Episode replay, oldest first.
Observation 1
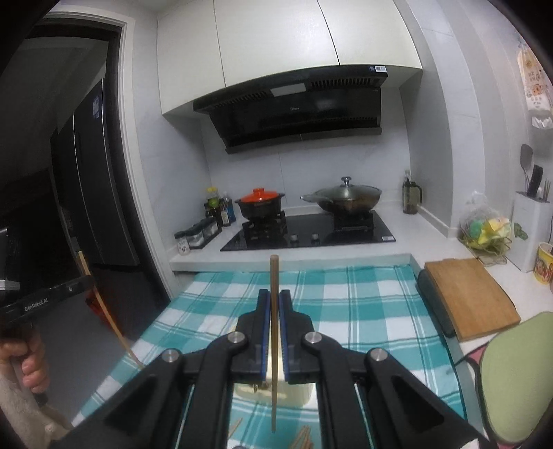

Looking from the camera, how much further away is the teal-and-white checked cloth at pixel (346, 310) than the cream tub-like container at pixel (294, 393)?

About 9.9 in.

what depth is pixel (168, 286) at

About 36.0 in.

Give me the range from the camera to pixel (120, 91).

About 22.3 in.

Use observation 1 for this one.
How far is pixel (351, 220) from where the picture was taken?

About 35.5 in.

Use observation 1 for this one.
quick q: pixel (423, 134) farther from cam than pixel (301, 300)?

Yes.

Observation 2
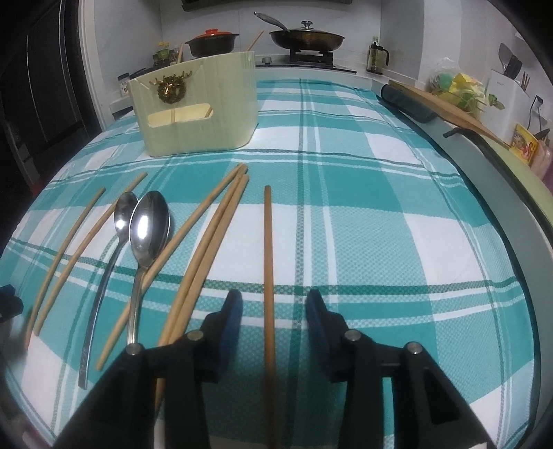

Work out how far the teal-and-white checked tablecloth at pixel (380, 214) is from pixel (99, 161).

About 18.0 in.

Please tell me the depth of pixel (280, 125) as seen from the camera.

About 11.5 in.

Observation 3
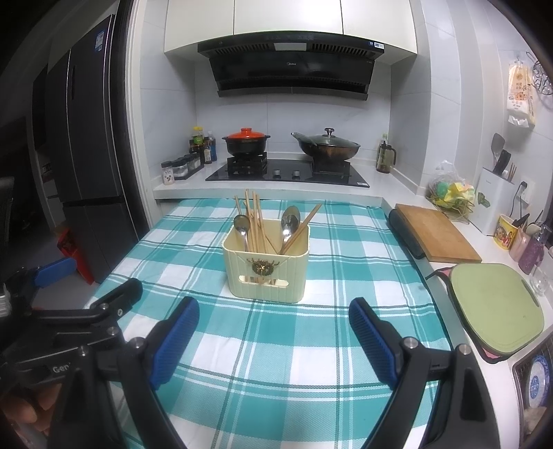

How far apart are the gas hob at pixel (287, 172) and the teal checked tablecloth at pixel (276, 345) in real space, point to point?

About 32.8 in.

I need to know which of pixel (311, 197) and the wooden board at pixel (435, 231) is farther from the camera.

Pixel (311, 197).

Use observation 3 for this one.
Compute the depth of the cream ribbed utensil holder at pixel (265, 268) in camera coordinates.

About 14.8 in.

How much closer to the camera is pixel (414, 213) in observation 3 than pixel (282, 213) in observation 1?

20.5 in.

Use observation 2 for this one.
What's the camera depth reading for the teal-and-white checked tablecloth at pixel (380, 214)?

About 6.7 in.

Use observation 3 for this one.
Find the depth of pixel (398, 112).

About 36.1 in.

